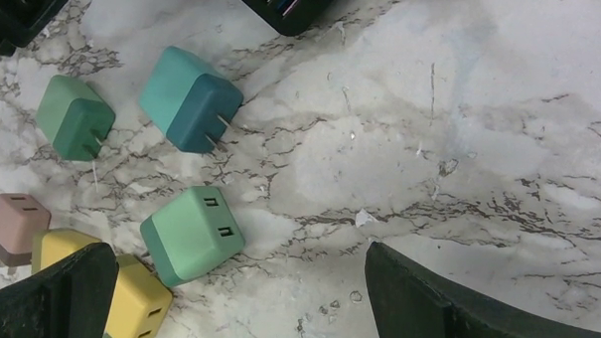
Question: Does a 8.7 cm opening suffice to grasp the green plug @ column 74, row 117 across its width?
Answer: Yes.

Question: Camera distance of the yellow plug @ column 141, row 299 (cm)? A rough figure will do.
Answer: Approx. 25 cm.

